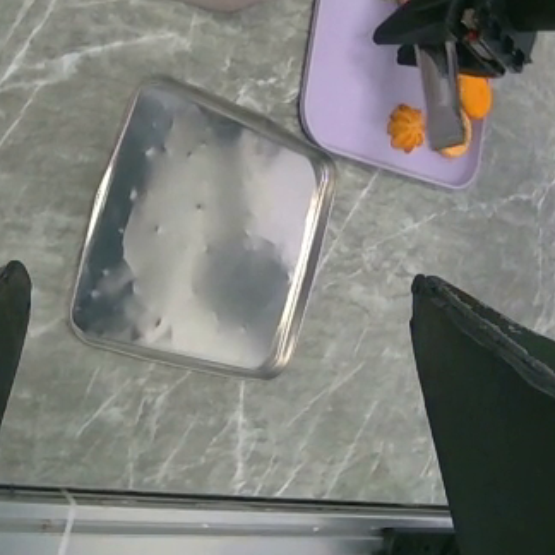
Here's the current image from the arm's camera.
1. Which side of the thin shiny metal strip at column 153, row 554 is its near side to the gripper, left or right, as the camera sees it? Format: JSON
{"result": "right"}
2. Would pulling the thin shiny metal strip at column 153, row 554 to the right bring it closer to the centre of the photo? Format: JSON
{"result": "yes"}
